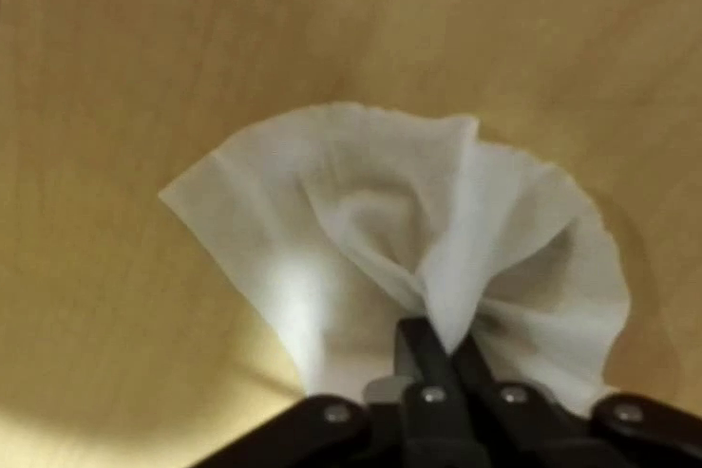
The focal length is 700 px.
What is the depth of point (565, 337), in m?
0.149
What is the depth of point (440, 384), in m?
0.132
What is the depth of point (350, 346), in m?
0.178
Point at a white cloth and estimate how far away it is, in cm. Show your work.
Location: (399, 234)
Edges: (196, 237), (622, 271)
Size in pixels = sqrt((622 - 196)**2 + (271 - 237)**2) = 427 px
Physical size ~ 10.0 cm
Depth = focal length * physical size / size in pixels = 700 * 10.0 / 427 = 16.4 cm
